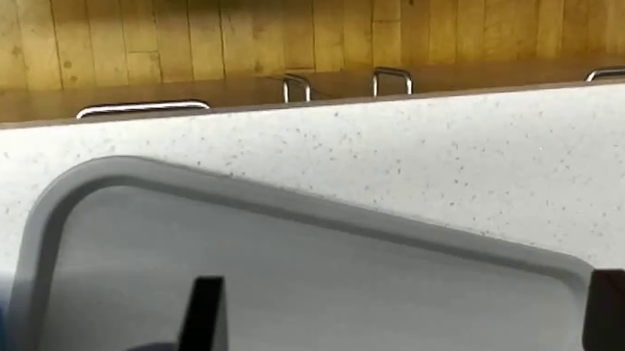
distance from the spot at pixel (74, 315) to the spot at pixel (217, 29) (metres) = 1.0
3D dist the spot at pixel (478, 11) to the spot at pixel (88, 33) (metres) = 0.8
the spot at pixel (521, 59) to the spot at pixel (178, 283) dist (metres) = 1.2
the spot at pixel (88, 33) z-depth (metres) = 1.3
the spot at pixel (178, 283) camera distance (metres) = 0.4
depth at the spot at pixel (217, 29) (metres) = 1.3
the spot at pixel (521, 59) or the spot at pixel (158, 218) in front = spot at pixel (158, 218)
